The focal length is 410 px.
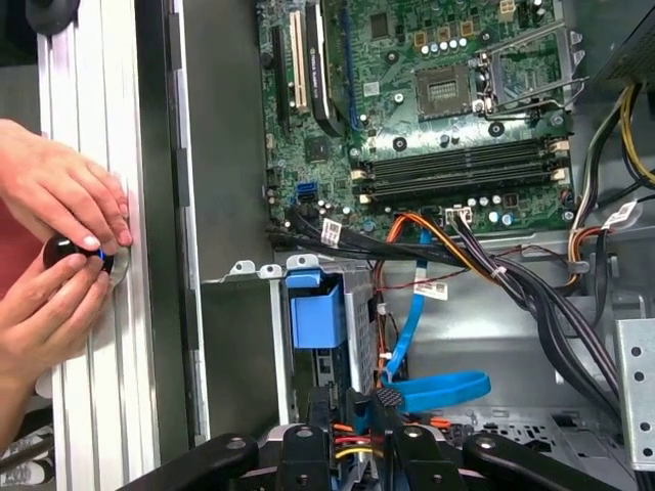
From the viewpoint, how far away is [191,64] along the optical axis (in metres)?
0.231

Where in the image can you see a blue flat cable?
(430, 390)

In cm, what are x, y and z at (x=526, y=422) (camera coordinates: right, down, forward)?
(15.7, 13.5, 31.3)

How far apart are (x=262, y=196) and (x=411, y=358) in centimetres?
18.9

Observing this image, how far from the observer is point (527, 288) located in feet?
0.831

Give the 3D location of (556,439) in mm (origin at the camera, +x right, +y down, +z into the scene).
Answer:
(162, 133, 282)

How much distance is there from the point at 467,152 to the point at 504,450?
255mm

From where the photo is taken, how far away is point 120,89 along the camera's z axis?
44.4 cm

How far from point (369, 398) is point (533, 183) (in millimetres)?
233

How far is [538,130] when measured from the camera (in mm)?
308

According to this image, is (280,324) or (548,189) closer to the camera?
(280,324)

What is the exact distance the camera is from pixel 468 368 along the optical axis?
0.335 metres

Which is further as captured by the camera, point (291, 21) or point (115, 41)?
point (115, 41)

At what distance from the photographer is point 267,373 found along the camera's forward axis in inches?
13.21

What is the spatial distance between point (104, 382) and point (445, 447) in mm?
434

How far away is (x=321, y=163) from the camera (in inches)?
14.01

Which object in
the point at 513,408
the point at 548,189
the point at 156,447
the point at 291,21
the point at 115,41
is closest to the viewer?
the point at 548,189

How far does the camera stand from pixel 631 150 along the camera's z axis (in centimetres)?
26.7
